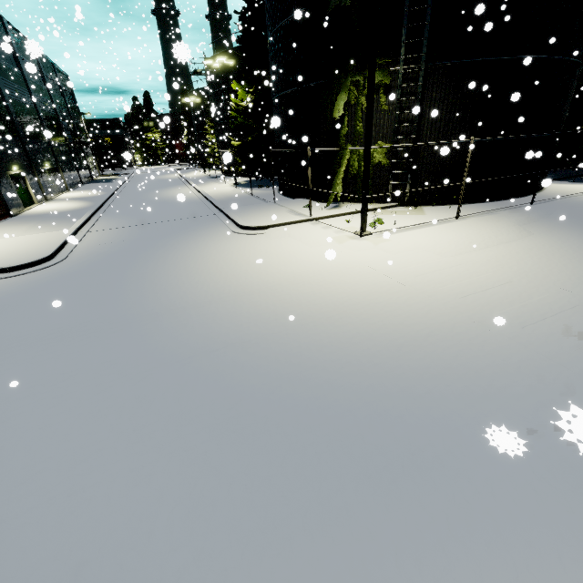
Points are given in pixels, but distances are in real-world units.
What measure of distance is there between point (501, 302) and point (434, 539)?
18.0ft

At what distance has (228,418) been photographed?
13.8 feet

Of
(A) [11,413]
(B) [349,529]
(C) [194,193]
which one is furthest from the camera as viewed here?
(C) [194,193]

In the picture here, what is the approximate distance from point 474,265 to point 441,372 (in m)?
5.09

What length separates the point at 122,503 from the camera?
10.7 ft

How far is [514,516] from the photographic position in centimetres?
292

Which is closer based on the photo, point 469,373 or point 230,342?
point 469,373

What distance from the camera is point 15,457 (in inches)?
151

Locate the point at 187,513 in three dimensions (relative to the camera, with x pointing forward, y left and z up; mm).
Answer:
(3121, 1117, -2375)

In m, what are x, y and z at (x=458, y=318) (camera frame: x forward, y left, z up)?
(6.10, -3.50, -0.56)

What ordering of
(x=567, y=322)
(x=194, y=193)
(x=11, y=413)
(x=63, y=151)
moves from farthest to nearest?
1. (x=63, y=151)
2. (x=194, y=193)
3. (x=567, y=322)
4. (x=11, y=413)

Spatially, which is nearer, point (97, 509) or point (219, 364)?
point (97, 509)

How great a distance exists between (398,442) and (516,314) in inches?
172

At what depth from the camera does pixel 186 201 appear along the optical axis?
2202cm

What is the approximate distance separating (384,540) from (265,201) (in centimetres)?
1874

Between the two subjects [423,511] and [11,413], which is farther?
[11,413]

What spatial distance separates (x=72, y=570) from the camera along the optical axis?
2756 mm

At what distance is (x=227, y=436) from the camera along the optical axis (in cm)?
394

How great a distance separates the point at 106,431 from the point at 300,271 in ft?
19.9

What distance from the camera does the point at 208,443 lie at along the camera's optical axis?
12.7ft

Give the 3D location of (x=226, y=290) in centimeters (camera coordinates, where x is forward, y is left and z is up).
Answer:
(797, 178, 4)

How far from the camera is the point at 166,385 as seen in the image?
191 inches

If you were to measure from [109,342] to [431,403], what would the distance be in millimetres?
6138
